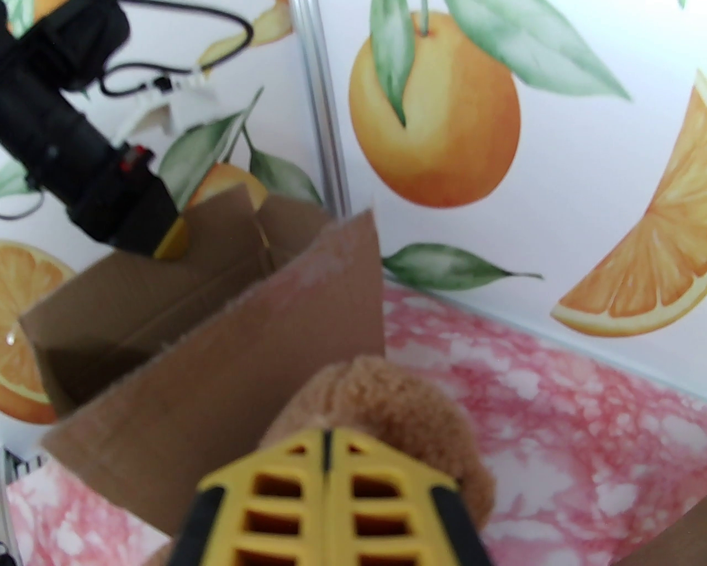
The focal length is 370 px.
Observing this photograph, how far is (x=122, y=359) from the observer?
0.254m

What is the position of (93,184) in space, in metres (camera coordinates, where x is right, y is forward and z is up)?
(-0.140, 0.177, 0.047)

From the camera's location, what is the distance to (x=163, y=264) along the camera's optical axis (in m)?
0.267

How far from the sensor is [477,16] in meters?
0.321

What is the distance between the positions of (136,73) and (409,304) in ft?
1.642

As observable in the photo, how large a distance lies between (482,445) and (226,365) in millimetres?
273

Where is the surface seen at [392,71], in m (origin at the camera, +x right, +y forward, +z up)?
(0.085, 0.450, 0.268)

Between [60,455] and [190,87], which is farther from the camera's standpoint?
[190,87]

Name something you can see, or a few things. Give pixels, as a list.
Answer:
- tan plush toy [397, 403]

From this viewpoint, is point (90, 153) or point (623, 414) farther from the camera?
point (623, 414)

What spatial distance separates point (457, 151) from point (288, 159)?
0.267 m

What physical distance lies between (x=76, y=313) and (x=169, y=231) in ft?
0.315

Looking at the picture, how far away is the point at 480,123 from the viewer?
394mm

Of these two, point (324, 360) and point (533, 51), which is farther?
point (533, 51)

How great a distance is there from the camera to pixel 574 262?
0.368m

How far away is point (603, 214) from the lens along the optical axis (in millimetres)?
316

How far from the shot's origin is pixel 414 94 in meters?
0.445

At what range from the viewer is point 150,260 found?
25.7 centimetres
